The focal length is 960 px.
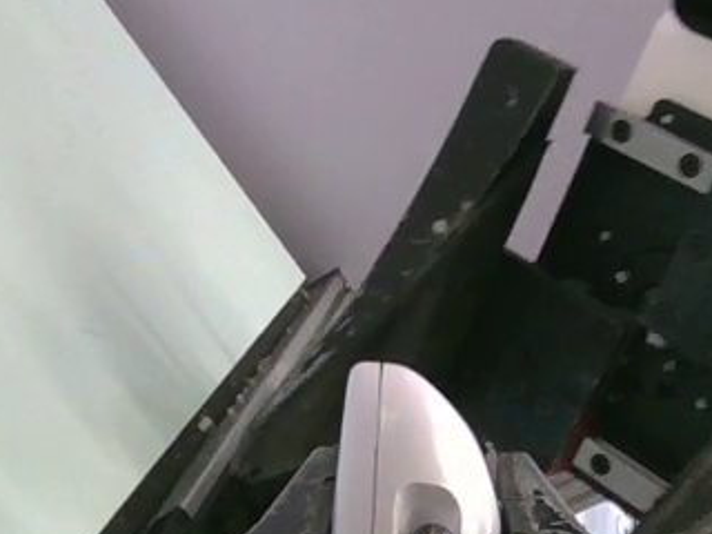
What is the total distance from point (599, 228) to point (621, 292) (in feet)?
0.057

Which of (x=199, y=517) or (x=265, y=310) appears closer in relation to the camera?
(x=199, y=517)

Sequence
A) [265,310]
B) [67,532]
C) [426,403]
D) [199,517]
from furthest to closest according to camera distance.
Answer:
[265,310] > [199,517] > [67,532] > [426,403]

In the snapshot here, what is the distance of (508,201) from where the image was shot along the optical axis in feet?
0.776

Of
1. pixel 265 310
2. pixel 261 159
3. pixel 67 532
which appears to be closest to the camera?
pixel 67 532

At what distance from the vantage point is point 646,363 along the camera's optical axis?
0.234m

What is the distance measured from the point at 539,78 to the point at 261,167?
61.8 centimetres

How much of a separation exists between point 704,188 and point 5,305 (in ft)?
1.299

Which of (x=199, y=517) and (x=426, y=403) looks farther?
(x=199, y=517)

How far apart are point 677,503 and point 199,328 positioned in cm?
50.5

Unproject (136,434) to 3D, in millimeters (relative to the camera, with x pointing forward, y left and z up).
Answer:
(545, 122, -95)

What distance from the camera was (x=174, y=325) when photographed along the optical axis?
24.82 inches

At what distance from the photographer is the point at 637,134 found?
23.0 centimetres

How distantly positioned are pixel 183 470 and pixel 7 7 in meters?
0.331

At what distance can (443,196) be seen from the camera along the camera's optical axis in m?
0.232

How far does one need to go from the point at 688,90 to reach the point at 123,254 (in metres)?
0.457

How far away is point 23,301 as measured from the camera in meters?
0.530

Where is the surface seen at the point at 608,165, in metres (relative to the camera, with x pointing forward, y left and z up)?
(0.238, -0.063, 0.025)

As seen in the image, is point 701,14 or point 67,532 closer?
point 701,14

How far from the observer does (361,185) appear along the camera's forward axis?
82.3 cm

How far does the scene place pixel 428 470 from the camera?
0.104 metres

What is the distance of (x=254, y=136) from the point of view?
825mm

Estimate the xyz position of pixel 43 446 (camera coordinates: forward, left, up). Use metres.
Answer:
(0.483, 0.154, -0.090)
